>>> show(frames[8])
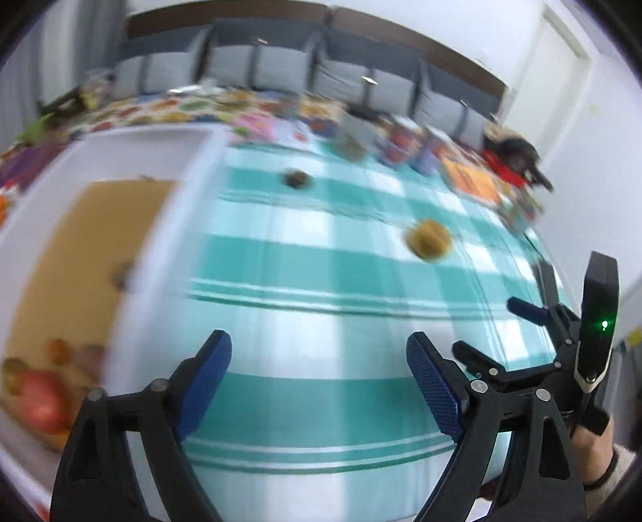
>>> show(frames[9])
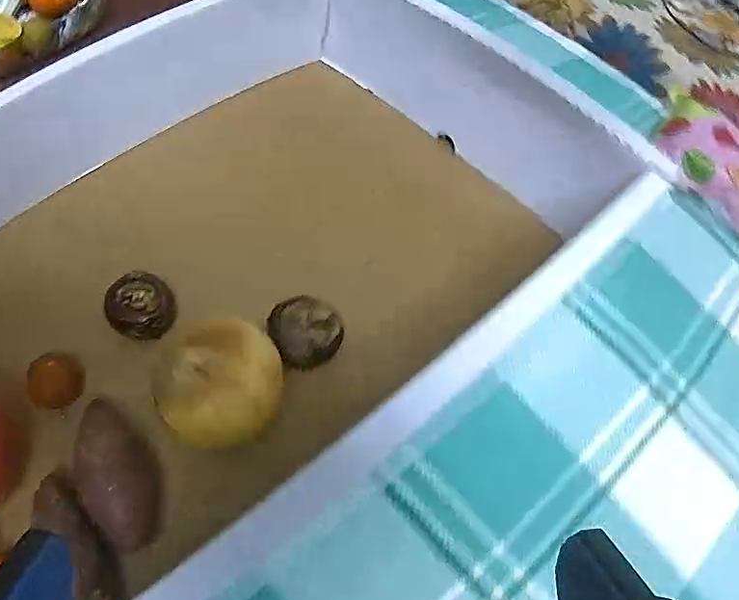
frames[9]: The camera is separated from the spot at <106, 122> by 0.376 m.
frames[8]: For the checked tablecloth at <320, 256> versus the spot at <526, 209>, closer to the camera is the checked tablecloth at <320, 256>.
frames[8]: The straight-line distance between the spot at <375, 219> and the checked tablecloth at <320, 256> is 0.135 m.
